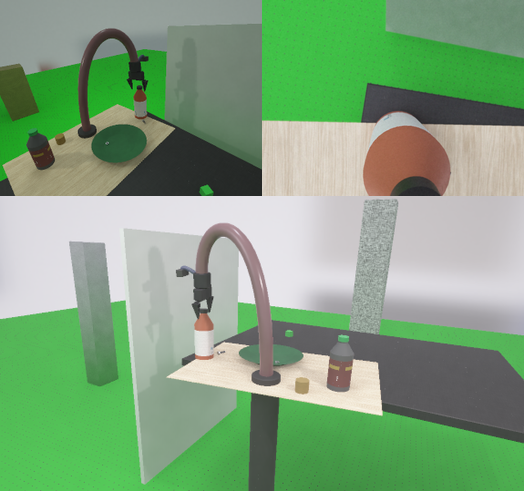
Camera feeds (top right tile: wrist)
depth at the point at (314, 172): 29.0 cm
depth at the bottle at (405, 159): 14.2 cm
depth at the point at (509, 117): 29.7 cm
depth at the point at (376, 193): 15.0 cm
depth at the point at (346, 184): 29.2 cm
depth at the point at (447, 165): 16.3 cm
